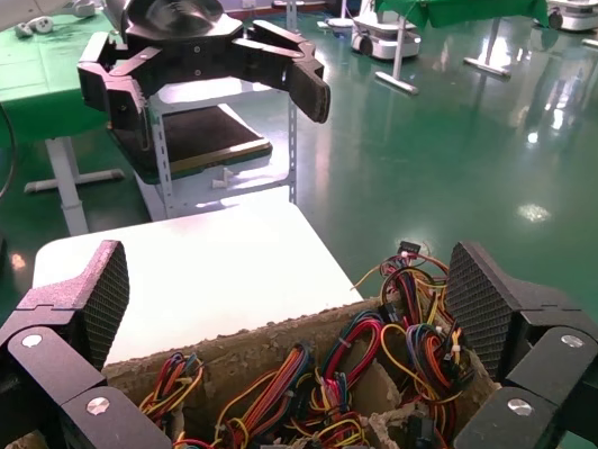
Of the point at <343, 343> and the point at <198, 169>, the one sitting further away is the point at <198, 169>.
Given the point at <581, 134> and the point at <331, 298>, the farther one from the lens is the point at <581, 134>.
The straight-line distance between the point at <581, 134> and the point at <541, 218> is one thousand thirty-seven millimetres.
